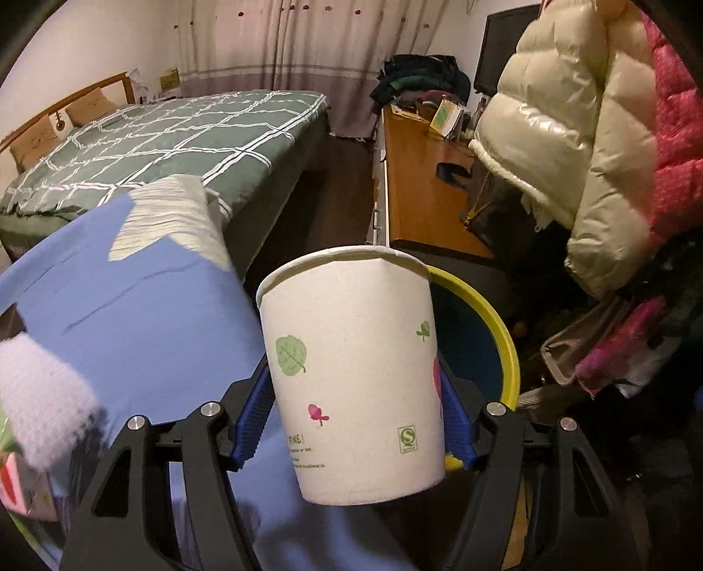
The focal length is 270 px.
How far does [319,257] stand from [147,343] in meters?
0.17

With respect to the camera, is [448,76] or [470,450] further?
[448,76]

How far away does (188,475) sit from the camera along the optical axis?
45 millimetres

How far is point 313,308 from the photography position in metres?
0.09

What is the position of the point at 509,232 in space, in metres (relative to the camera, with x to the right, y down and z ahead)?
(0.351, -0.124, 0.506)

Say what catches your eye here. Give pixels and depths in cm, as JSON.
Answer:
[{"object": "yellow-rimmed round trash bin", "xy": [488, 325], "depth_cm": 29.7}]

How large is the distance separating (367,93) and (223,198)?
2333 mm

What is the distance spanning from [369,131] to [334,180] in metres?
0.90

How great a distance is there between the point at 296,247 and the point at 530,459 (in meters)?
1.52

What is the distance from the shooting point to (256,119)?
1055 mm

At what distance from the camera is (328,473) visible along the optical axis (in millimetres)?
73

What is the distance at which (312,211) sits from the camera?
1.75 m

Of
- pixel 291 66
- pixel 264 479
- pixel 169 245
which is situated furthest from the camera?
pixel 291 66

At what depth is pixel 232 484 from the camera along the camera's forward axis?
0.385 ft

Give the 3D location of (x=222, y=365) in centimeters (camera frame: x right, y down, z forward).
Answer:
(-8.7, 5.2, 16.6)

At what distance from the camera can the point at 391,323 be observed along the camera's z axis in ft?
0.28

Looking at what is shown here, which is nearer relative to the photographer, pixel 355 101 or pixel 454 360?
pixel 454 360

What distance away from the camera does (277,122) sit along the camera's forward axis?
1.03 m
